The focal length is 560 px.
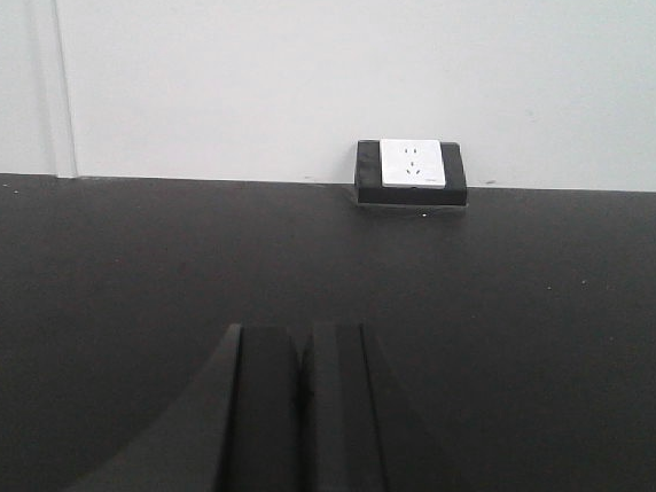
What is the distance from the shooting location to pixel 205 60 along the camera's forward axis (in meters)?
0.774

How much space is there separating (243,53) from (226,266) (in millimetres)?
348

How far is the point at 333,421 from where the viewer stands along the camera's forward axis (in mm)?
88

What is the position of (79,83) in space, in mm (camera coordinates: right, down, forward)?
(-348, -229, 782)

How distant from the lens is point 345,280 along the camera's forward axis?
559 mm

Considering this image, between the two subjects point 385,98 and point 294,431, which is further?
point 385,98

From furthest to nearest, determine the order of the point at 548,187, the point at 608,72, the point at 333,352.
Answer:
the point at 548,187 → the point at 608,72 → the point at 333,352

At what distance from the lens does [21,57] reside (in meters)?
0.765

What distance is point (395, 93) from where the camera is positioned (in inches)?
31.44

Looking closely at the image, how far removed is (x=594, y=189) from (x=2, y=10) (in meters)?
0.869

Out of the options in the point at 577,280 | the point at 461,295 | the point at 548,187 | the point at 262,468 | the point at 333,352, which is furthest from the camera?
the point at 548,187

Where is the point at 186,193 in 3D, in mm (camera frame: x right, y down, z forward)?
(-196, -73, 783)

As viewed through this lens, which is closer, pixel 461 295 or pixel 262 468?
pixel 262 468

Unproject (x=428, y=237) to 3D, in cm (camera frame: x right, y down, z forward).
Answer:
(11.7, -0.9, 66.9)

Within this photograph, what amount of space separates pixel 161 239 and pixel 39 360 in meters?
0.234

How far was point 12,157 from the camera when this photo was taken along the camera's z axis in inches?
32.52

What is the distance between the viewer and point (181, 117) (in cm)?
80.6

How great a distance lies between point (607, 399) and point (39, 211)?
636mm

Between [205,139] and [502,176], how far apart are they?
17.34 inches

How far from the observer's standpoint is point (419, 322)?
19.40 inches

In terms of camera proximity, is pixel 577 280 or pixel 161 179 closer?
pixel 577 280

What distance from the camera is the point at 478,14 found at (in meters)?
0.756

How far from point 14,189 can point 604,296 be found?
73.1 centimetres
